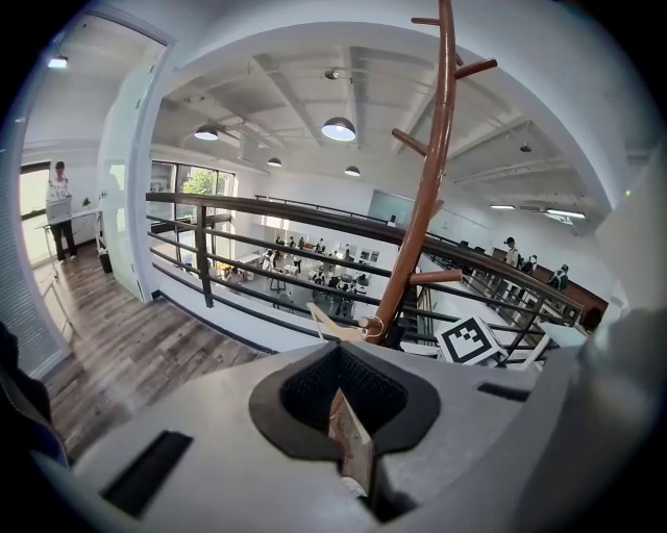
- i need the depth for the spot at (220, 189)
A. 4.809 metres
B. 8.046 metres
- A.
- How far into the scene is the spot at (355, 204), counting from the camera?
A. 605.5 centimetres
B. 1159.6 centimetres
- A.
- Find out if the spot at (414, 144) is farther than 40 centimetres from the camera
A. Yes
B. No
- B.
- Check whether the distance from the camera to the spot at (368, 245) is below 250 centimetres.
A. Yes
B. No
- B.
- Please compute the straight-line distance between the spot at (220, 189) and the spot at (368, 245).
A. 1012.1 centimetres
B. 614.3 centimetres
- B.
